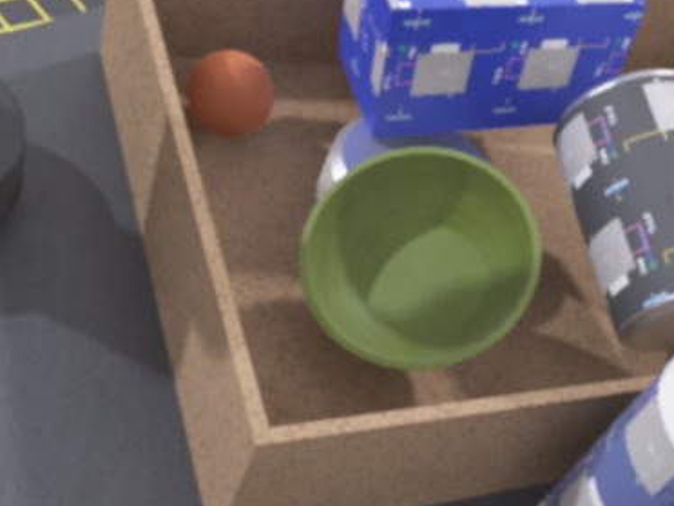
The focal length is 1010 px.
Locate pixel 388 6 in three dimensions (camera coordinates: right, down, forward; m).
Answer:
(0.022, -0.102, 0.423)

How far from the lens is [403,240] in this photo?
43.9 cm

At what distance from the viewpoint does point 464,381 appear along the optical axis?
0.442 m

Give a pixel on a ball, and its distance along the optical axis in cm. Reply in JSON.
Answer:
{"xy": [231, 93], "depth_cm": 46.8}

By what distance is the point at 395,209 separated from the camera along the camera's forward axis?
0.439m

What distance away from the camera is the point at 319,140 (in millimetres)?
514

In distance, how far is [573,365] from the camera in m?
0.465

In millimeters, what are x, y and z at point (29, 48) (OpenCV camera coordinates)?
(-142, -96, 504)

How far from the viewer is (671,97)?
1.397 ft

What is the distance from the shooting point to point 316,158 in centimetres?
50.5

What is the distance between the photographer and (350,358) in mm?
434
